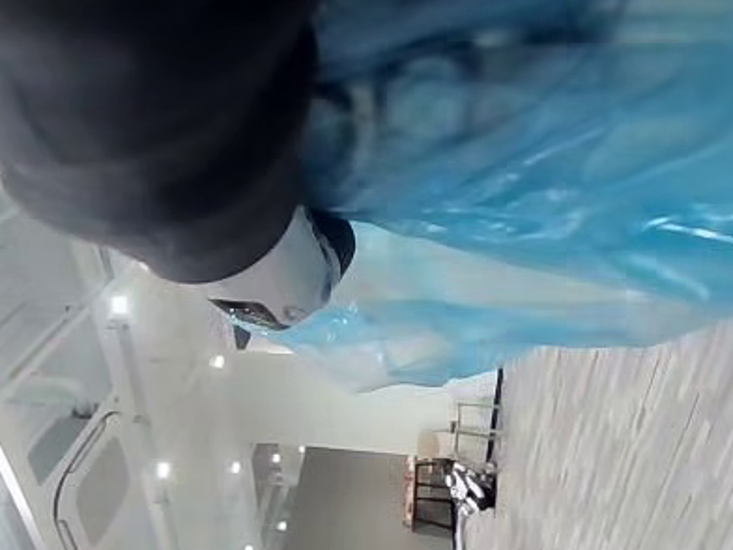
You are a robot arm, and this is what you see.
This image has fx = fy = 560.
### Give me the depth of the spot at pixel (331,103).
I'd say 8.3 cm.

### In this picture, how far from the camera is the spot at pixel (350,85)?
8.1 cm or so.

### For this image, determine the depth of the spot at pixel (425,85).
The depth is 8.2 cm.

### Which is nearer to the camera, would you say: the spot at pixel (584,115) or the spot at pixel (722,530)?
I'd say the spot at pixel (584,115).

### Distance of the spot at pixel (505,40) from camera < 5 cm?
No

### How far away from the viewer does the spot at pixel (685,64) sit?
About 8.8 cm from the camera.

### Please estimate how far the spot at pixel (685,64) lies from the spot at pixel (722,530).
I get 165.2 cm.

